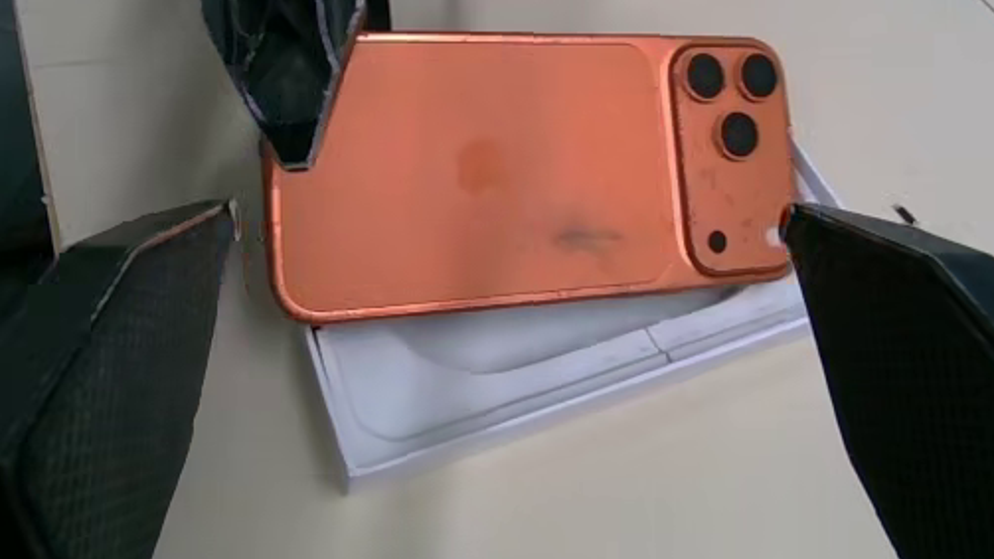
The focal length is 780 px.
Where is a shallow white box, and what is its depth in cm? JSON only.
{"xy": [419, 392], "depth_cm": 21.4}
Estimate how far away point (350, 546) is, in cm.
19.5
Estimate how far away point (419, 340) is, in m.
0.223
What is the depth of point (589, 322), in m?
0.232
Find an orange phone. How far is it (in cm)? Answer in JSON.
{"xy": [495, 170], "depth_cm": 21.3}
